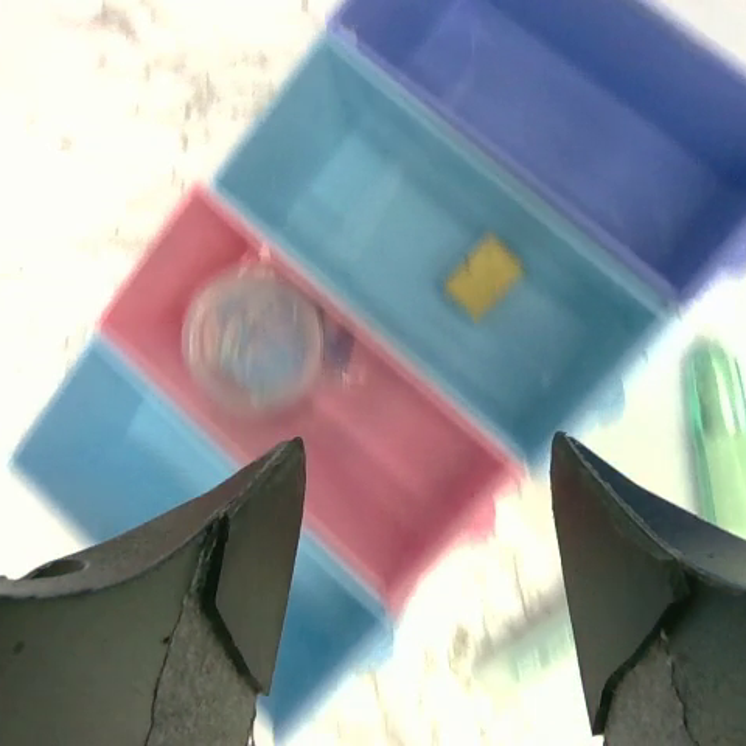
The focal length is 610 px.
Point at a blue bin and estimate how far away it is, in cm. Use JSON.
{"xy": [630, 125], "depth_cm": 27.1}
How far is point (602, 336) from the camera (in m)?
0.279
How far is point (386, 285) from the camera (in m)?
0.295
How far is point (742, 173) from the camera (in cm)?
24.9
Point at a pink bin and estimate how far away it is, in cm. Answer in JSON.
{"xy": [404, 477], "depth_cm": 29.7}
